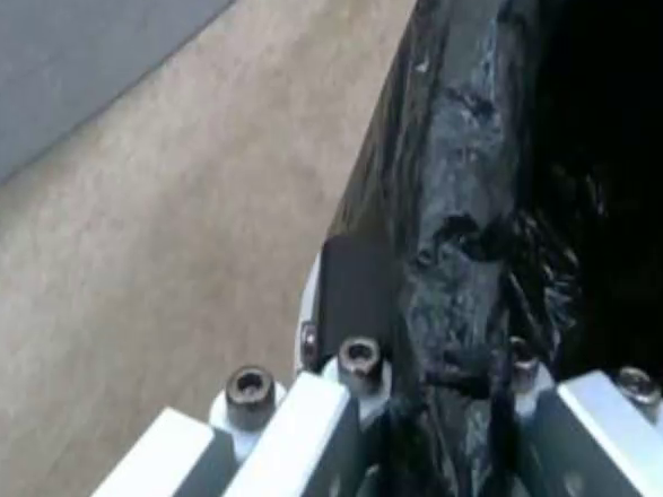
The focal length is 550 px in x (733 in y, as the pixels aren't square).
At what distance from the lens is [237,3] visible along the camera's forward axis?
66.2 centimetres

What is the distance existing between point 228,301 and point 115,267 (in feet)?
0.344

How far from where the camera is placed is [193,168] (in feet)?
1.839

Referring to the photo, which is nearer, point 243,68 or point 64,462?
point 64,462

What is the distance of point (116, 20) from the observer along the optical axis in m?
0.531

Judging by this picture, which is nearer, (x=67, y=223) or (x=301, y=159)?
(x=67, y=223)

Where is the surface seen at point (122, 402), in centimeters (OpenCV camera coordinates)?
(-17.0, 9.4, 45.9)

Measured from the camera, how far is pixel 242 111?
59.8 cm

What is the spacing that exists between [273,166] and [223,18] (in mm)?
174

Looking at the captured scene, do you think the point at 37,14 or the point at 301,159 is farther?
the point at 301,159

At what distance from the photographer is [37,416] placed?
44.7cm

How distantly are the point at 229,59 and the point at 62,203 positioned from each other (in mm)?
215

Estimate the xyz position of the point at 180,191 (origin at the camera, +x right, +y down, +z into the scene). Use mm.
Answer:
(-148, -42, 548)

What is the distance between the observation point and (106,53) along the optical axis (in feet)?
1.771

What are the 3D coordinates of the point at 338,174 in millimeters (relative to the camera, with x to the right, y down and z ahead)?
(8, -58, 578)

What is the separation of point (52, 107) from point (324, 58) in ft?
0.955

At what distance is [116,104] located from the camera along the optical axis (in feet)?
1.906

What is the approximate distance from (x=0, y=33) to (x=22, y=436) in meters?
0.241

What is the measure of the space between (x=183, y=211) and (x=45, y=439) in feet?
0.618

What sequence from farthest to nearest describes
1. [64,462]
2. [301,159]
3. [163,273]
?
[301,159], [163,273], [64,462]

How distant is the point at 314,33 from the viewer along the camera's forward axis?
26.01 inches

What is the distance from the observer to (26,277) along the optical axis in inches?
19.38

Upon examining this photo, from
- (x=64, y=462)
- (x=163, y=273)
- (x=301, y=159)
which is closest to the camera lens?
(x=64, y=462)
